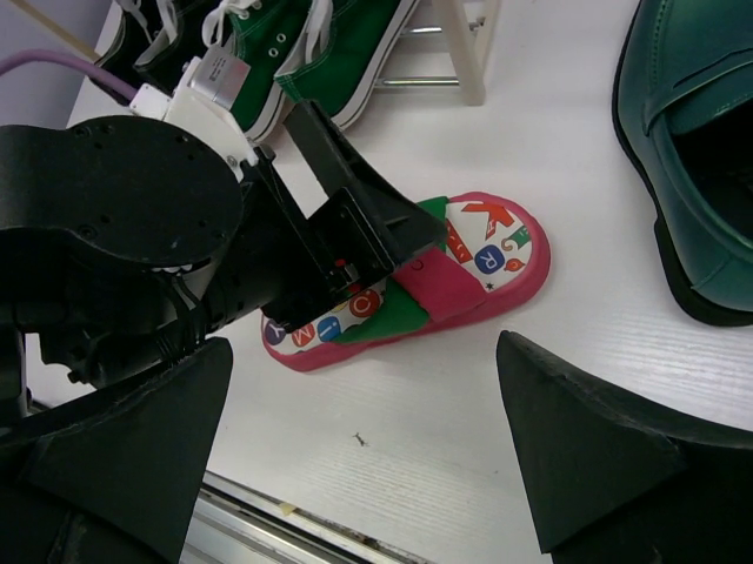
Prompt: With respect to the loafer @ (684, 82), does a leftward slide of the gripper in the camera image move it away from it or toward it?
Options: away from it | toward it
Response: away from it

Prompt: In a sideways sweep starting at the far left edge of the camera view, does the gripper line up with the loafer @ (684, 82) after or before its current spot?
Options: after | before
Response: after

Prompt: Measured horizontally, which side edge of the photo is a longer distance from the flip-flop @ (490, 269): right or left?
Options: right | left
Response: left

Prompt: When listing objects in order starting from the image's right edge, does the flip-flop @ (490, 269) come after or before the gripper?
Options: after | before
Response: before

